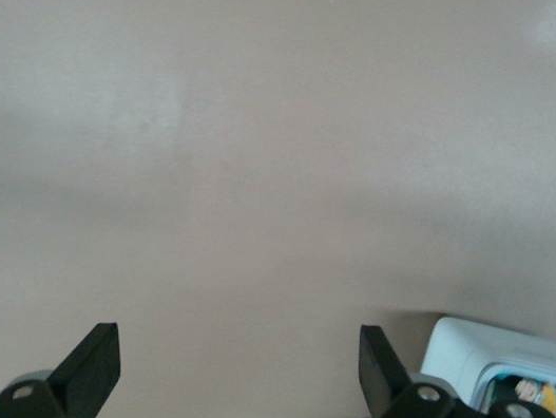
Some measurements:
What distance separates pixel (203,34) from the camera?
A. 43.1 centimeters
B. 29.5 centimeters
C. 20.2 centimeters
A. 43.1 centimeters
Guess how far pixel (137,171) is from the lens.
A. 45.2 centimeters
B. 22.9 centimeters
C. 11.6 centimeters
A. 45.2 centimeters
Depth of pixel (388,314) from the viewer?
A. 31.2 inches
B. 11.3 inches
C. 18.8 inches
C. 18.8 inches
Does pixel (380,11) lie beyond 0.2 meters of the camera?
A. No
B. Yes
B. Yes
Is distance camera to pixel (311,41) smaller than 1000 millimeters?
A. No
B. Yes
B. Yes
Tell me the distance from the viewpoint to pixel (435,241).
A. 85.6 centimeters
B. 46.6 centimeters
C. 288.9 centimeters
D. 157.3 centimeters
B. 46.6 centimeters
